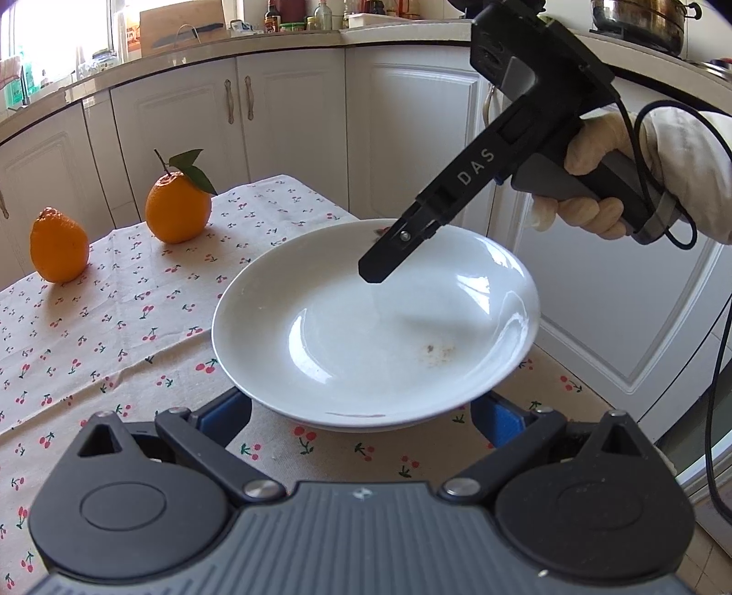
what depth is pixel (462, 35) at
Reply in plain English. Around 53.4 cm.
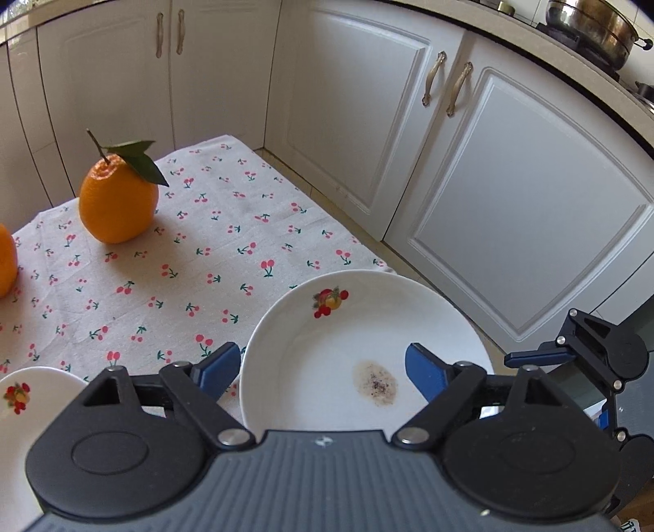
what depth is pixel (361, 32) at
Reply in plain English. Around 59.9 cm.
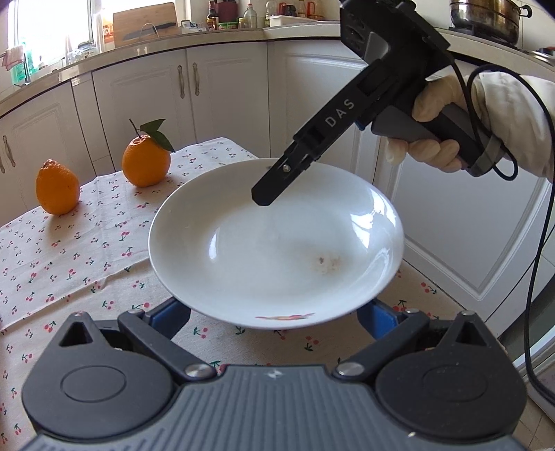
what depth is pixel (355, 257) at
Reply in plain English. Around 17.6 cm.
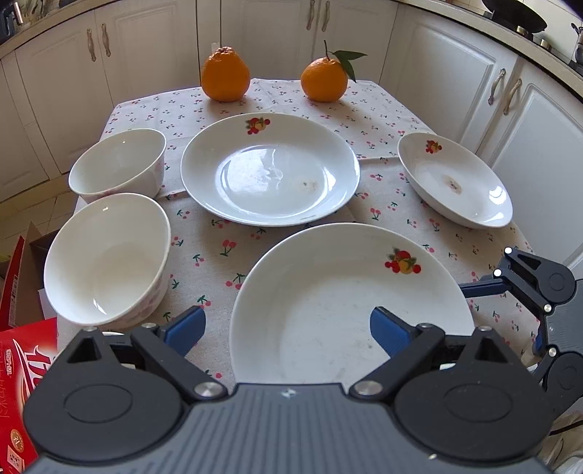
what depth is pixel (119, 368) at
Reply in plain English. Around 6.2 cm.
